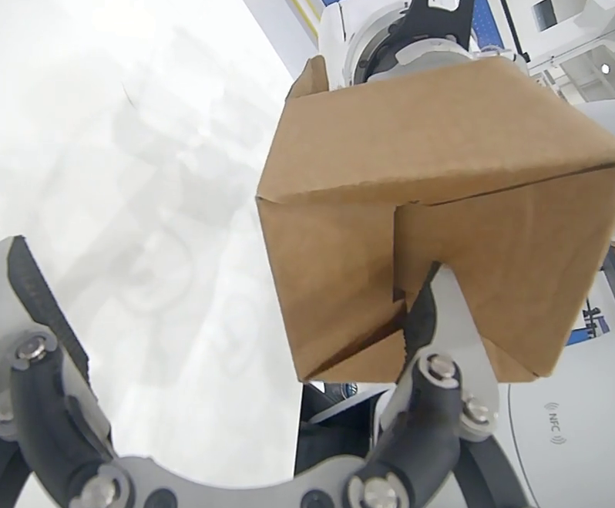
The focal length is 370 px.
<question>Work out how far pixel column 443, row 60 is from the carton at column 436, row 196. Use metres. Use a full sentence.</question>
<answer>The distance of pixel column 443, row 60 from the carton at column 436, row 196 is about 0.141 m.</answer>
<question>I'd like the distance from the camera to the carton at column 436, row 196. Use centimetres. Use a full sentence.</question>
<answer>The camera is separated from the carton at column 436, row 196 by 8.9 cm.</answer>
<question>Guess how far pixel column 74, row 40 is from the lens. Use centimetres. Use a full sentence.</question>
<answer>Measured from the camera, pixel column 74, row 40 is 24.3 cm away.</answer>
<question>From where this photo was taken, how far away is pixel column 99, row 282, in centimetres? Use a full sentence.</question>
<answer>Measured from the camera, pixel column 99, row 282 is 21.7 cm away.</answer>
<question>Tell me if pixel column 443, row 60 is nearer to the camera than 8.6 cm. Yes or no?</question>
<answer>no</answer>
